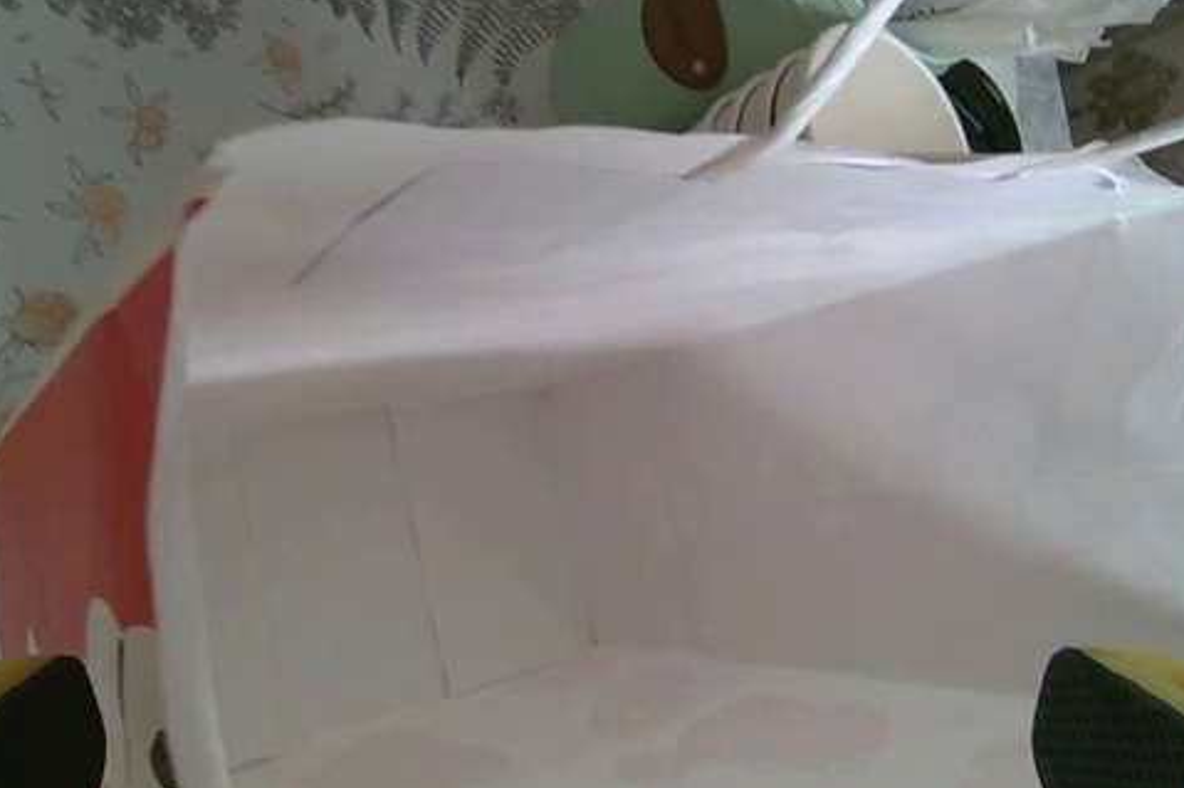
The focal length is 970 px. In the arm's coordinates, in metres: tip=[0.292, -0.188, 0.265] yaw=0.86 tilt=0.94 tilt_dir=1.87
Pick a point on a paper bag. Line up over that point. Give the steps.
Paper bag: pixel (579, 539)
Where the gripper would land: (79, 663)
Error right in the picture ≈ 0.186 m
Error up in the picture ≈ 0.046 m
Picture right, in the arm's axes = (cos(yaw), sin(yaw)) = (cos(0.86), sin(0.86)) = (0.652, 0.758)
Picture up, in the arm's axes = (-sin(yaw), cos(yaw)) = (-0.758, 0.652)
Move = error right × picture right + error up × picture up = 0.186 × (0.652, 0.758) + 0.046 × (-0.758, 0.652) = (0.086, 0.171) m
New position = tip + move = (0.292, -0.188) + (0.086, 0.171) = (0.378, -0.017) m
Length of the move = √(0.086² + 0.171²) = 0.191 m
Already lined up (within 0.02 m)? 0.191 ≥ 0.02, so no
